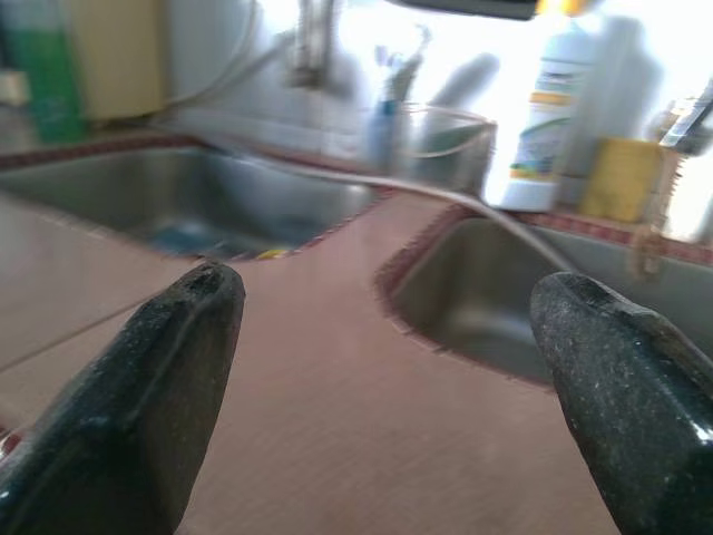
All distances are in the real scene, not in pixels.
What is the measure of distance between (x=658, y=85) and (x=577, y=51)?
0.125 meters

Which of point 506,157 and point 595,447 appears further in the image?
point 506,157

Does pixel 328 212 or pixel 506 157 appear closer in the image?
pixel 506 157

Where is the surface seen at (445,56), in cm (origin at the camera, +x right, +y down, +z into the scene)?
(11.5, -26.5, 58.5)

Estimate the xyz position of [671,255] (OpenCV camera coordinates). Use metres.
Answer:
(0.333, -0.004, 0.474)

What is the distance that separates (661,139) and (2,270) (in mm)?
611

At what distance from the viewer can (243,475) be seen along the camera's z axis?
6.67 inches

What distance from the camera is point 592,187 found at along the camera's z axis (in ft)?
1.735

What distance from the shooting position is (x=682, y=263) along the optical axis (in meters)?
0.469

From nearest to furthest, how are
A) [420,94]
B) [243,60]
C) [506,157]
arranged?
1. [506,157]
2. [420,94]
3. [243,60]

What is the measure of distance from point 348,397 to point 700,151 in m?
0.450

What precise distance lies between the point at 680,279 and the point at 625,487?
0.504m

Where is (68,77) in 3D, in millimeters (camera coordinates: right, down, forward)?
(-373, -236, 581)

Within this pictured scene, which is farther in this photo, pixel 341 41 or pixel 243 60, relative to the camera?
pixel 243 60

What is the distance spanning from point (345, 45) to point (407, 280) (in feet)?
1.387

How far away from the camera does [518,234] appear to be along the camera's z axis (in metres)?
0.512

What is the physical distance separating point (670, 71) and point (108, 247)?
583 millimetres

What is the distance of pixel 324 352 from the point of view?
24.2cm

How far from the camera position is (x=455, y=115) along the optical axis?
1.883 feet

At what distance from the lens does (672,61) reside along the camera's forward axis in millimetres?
486

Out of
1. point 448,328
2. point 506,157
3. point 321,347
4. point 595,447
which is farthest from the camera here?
point 448,328

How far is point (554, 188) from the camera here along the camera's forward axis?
0.516m

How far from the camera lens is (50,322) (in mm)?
245
